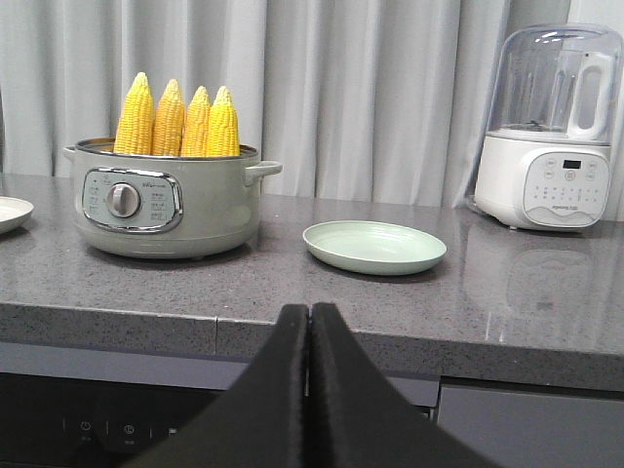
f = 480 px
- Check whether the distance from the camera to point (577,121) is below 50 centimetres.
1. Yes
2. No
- 2
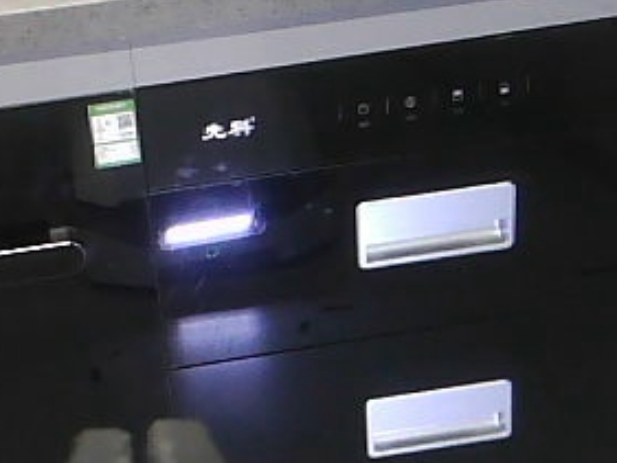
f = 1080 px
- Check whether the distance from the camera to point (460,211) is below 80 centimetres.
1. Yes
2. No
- 2
